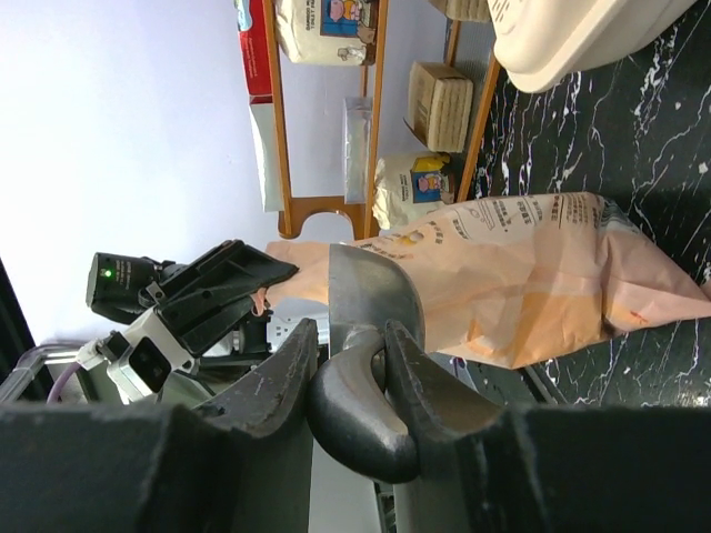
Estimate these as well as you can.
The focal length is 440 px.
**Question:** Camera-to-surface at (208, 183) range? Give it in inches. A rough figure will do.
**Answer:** From the viewpoint of this photo, the surface at (208, 183) is 35 inches away.

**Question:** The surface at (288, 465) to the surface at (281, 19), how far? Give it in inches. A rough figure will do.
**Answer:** The Euclidean distance from the surface at (288, 465) to the surface at (281, 19) measures 22 inches.

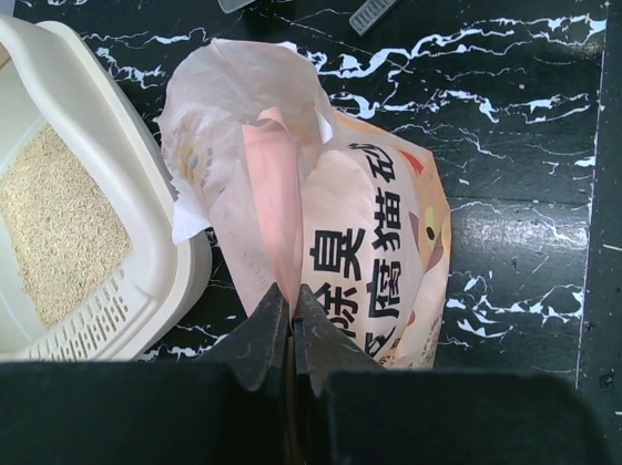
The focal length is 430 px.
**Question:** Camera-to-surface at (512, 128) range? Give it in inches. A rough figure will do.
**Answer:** From the viewpoint of this photo, the surface at (512, 128) is 14 inches away.

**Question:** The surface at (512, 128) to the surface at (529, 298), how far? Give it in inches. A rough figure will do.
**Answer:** The Euclidean distance from the surface at (512, 128) to the surface at (529, 298) measures 5 inches.

